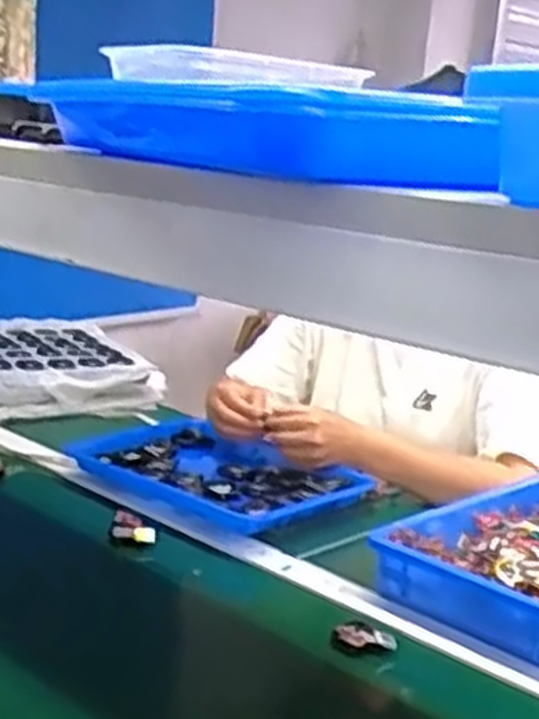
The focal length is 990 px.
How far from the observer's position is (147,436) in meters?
1.278

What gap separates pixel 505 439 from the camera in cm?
118.5

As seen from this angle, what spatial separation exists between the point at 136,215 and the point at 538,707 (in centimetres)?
49.5

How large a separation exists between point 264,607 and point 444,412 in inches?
14.35

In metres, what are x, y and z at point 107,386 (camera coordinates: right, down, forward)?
(-0.234, 0.041, 1.422)

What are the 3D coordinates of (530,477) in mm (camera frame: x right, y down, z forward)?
(307, 141, 1164)

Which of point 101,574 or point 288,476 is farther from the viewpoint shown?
point 101,574

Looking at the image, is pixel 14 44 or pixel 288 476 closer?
pixel 14 44

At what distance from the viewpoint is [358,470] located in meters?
1.177

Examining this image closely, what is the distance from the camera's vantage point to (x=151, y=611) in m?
1.898

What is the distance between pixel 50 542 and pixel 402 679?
40.44 inches

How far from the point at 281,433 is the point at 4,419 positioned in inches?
16.33

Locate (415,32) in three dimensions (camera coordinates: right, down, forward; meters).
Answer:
(0.394, -0.878, 2.778)

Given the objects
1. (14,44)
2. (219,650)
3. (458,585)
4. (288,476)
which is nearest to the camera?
(458,585)

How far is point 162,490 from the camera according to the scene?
1117 mm

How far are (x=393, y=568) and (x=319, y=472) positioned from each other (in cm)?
25.3

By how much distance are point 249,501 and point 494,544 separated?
267mm

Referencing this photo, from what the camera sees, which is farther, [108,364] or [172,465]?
[108,364]

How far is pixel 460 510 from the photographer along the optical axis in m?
1.070

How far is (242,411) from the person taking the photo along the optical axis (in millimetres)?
1188

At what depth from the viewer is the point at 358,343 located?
1370 mm

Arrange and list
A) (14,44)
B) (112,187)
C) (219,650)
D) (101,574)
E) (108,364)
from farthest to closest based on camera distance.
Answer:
(219,650)
(101,574)
(108,364)
(14,44)
(112,187)

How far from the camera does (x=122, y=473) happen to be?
45.87 inches
